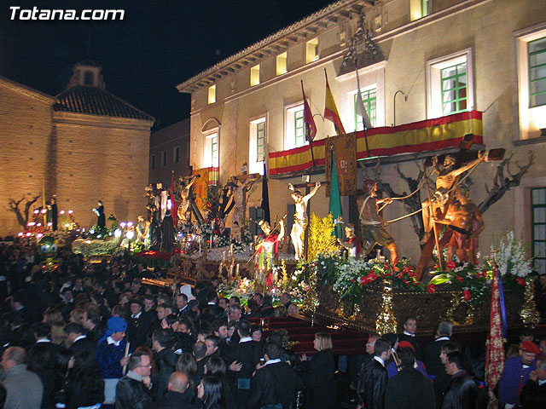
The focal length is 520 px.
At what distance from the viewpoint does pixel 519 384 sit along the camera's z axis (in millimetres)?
6500

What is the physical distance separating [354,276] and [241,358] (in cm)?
439

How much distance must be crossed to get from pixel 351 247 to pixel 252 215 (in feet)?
53.0

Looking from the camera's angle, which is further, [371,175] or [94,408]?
[371,175]

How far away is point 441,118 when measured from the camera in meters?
17.7

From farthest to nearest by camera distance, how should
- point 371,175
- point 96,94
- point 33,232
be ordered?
point 96,94 → point 33,232 → point 371,175

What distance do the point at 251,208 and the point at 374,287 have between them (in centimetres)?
2055

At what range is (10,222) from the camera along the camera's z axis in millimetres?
36312

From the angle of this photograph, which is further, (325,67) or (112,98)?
(112,98)

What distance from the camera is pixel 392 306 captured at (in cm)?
934

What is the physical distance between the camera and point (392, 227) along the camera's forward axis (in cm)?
2077

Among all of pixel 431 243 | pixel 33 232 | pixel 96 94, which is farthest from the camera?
pixel 96 94

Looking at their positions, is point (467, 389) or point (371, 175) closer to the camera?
point (467, 389)

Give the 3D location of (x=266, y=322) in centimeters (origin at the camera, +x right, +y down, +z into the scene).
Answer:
(-13, 235, 1034)

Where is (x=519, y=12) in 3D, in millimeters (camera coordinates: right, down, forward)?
(7891, -6147, 16625)

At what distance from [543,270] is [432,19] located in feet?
32.8

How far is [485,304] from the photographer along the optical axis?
33.2 feet

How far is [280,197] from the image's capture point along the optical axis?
28.0 meters

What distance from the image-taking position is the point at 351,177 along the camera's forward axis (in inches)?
824

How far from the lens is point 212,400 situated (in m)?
4.91

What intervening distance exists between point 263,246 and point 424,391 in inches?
434

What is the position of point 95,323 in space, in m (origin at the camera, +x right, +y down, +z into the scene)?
(-2.48, 1.67, 7.29)

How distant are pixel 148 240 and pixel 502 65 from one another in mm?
19152
